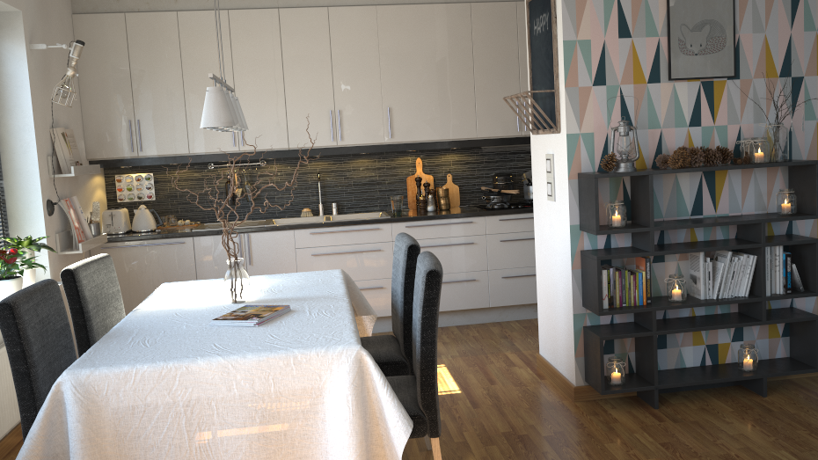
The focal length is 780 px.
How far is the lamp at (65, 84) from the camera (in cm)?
462.4
